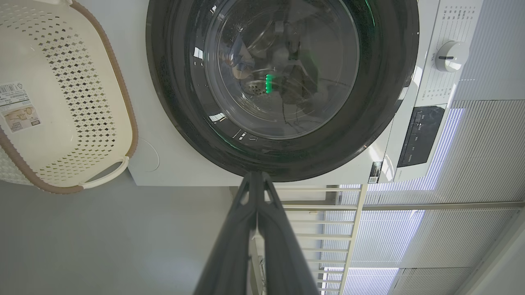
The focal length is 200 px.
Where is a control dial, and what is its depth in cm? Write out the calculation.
Pixel: (453, 53)
Edge pixels: (437, 54), (467, 58)
Size in pixels = √((467 − 437)² + (58 − 54)²) = 30 px
Real size ≈ 4.9 cm
Distance = focal length × real size / size in pixels = 200 × 4.9 / 30 = 32.7 cm
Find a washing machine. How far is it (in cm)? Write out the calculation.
Pixel: (341, 98)
Edge pixels: (129, 93), (453, 93)
Size in pixels = 453 − 129 = 324 px
Real size ≈ 63.4 cm
Distance = focal length × real size / size in pixels = 200 × 63.4 / 324 = 39.1 cm
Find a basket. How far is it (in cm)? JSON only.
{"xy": [68, 124], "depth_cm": 39.1}
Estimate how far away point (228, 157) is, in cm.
41.3
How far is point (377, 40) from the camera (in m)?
0.306
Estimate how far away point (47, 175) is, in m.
0.315
